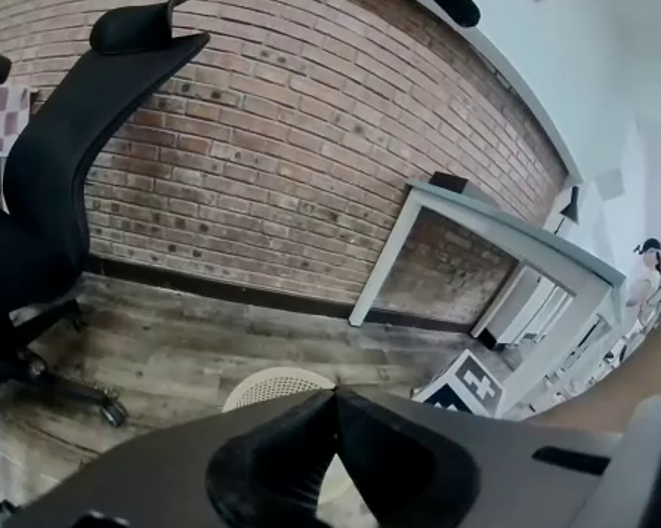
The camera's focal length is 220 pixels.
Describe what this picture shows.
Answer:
A wide-angle view past a dark gripper shows a room with a brick wall, a wood-look floor, a black office chair on the left and a pale table against the wall on the right.
Estimate the true distance between the spot at 469,403 and the bin @ 258,389. I need it in inches. Format: JSON
Answer:
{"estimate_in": 15.7}
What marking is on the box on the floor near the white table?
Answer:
It has a white plus-shaped cross on a dark square.
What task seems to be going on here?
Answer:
No clear task can be made out, as the gripper is just pointed out over the floor with nothing visibly held in it.
